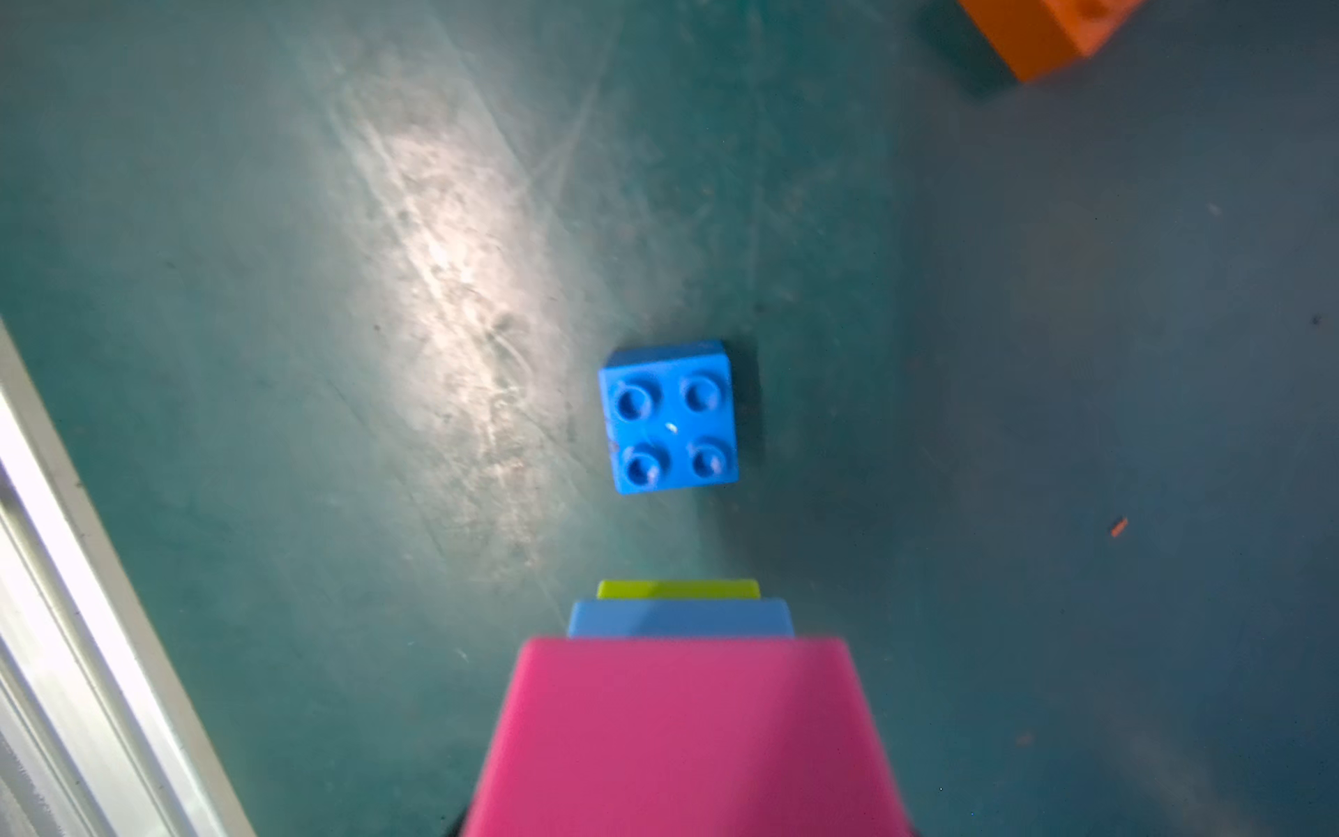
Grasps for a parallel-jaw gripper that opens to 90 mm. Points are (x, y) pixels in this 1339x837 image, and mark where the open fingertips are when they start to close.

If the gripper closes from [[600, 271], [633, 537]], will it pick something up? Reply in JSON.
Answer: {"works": true}

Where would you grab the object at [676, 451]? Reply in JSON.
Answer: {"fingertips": [[573, 418], [768, 398]]}

